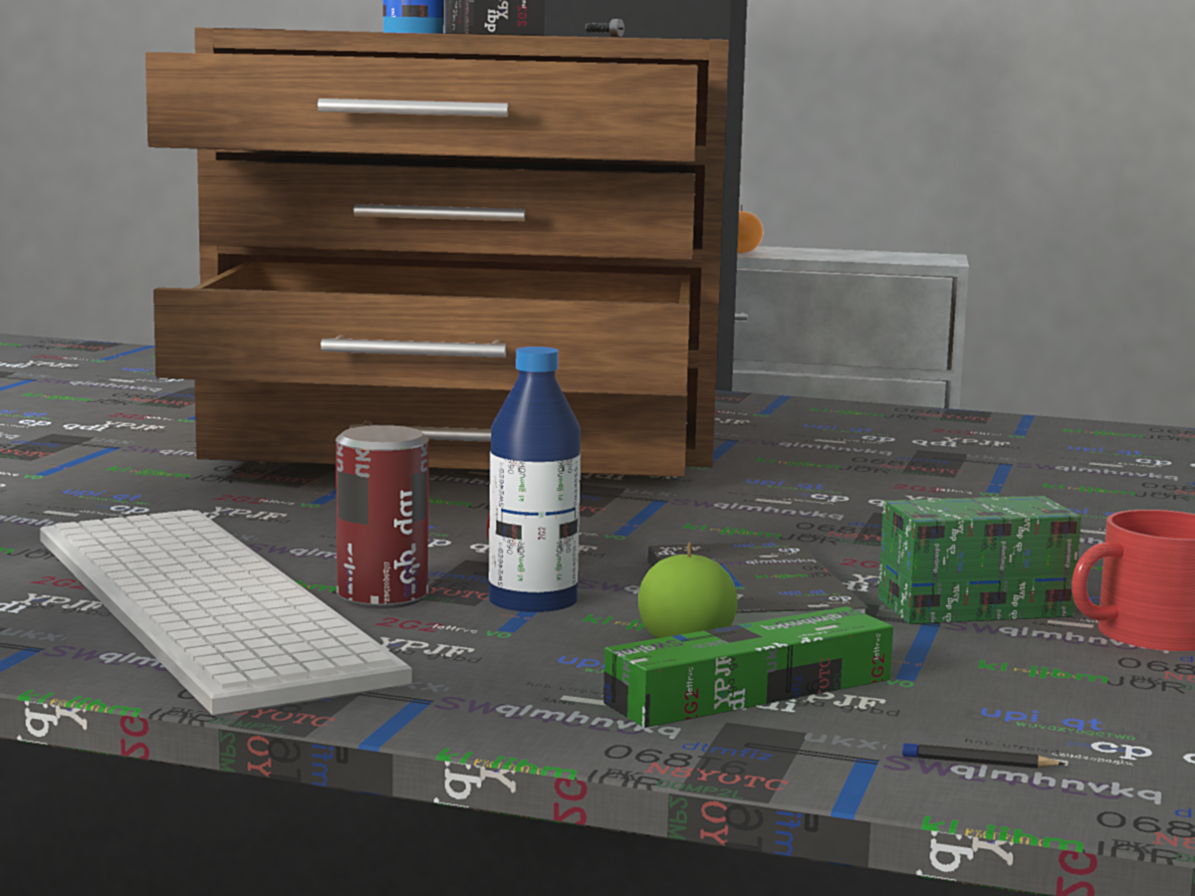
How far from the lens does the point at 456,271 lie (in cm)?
185.7

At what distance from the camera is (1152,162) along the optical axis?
3.833 m

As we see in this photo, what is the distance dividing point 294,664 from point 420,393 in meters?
0.549

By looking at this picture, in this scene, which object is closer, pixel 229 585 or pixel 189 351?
pixel 229 585

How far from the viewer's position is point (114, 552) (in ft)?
4.649

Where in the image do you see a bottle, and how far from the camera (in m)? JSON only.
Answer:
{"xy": [535, 491], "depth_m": 1.332}

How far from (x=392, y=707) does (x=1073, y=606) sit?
1.698ft

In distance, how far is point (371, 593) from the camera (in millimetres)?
1344

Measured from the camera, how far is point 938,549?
4.380 ft

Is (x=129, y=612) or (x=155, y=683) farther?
(x=129, y=612)

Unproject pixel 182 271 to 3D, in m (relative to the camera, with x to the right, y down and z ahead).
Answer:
(-0.928, -0.396, 4.223)

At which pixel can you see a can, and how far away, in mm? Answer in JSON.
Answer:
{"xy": [382, 516], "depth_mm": 1332}

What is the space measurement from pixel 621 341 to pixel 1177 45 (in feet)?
8.542

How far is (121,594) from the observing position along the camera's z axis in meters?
1.322

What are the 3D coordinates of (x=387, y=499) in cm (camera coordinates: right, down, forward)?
(-14.8, 3.6, 133.0)

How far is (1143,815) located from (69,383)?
1479 millimetres

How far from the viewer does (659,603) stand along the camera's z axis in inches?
49.33

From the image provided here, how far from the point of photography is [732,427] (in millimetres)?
2006

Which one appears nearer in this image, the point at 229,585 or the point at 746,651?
the point at 746,651
